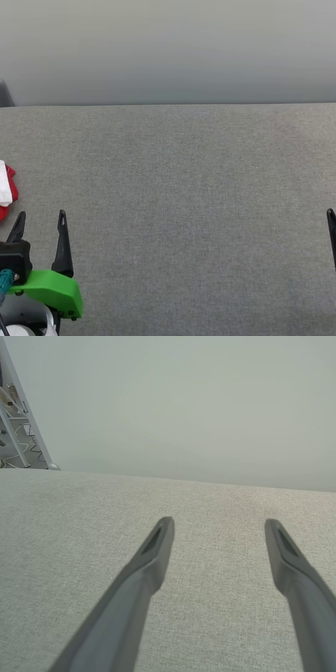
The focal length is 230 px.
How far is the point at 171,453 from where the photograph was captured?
69.3cm

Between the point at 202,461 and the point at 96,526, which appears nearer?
the point at 96,526

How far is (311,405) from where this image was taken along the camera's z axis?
475 mm

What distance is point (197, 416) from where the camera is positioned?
23.52 inches

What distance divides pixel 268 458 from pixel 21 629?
58.8cm

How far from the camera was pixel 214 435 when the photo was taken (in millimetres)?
608

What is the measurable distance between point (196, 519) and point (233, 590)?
13.5 centimetres

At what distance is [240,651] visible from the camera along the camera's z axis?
0.645ft

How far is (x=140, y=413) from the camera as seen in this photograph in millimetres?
656

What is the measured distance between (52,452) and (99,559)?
2.278 feet

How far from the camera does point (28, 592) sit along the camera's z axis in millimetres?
283

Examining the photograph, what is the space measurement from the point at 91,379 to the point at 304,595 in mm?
736

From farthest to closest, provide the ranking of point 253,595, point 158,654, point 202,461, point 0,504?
point 202,461 → point 0,504 → point 253,595 → point 158,654

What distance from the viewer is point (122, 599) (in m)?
0.07

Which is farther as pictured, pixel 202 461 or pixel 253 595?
pixel 202 461

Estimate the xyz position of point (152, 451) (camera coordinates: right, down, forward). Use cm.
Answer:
(-4.3, -16.0, 71.2)

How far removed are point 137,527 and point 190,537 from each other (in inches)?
3.28

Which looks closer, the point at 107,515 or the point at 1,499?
the point at 107,515

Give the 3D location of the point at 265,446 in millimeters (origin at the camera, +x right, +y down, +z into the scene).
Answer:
(255, -152, 571)

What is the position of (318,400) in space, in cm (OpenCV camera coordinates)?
(33.8, -23.6, 46.4)

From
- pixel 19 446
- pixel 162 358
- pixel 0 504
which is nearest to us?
pixel 0 504

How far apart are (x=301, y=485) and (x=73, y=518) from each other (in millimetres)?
561

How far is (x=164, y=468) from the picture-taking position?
73.5 cm
